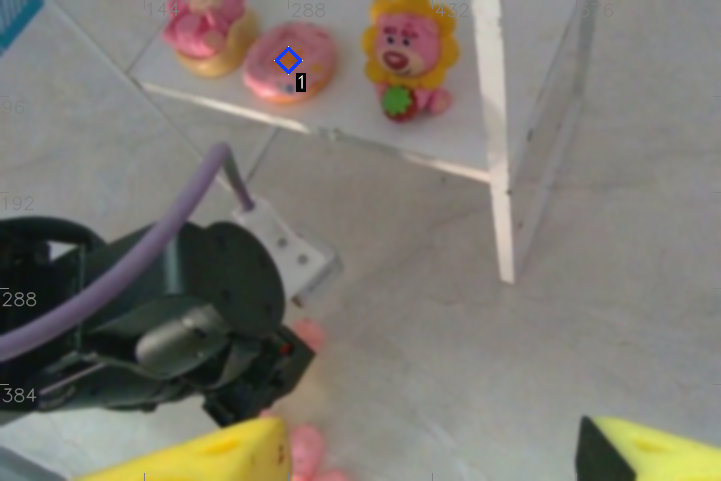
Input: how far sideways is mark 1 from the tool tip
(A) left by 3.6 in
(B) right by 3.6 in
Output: A
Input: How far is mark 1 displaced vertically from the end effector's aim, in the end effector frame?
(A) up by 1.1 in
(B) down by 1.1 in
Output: A
